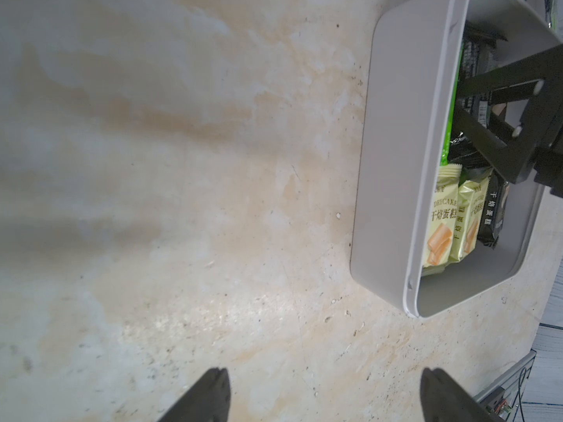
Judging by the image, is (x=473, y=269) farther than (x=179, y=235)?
Yes

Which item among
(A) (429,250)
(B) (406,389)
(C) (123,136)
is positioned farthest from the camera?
(B) (406,389)

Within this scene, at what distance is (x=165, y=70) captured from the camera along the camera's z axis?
0.396ft

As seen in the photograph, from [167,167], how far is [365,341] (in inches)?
8.13

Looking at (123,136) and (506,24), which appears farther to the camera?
(506,24)

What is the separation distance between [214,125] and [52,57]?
0.057 m

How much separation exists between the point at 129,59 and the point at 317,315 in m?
0.174

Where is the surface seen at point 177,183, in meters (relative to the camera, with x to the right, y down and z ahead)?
(-0.048, -0.012, 0.132)

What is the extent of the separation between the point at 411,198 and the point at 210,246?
11.4 centimetres

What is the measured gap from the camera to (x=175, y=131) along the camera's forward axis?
127 mm

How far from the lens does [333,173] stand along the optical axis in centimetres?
17.2

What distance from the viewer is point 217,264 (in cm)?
14.9

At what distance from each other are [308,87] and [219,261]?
0.342ft

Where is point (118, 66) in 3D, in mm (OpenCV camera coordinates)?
(-62, -52, 114)

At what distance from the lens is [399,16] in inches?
5.72

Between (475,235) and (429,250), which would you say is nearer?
(429,250)

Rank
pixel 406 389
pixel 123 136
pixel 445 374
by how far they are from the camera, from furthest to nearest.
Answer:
pixel 406 389, pixel 123 136, pixel 445 374

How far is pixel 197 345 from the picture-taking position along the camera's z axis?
153 millimetres

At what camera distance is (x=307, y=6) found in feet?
0.463

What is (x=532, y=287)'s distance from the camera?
0.439 metres

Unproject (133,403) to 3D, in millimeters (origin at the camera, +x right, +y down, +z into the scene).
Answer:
(-76, 94, 144)

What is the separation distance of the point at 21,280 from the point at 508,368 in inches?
29.37

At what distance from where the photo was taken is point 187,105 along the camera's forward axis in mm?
127
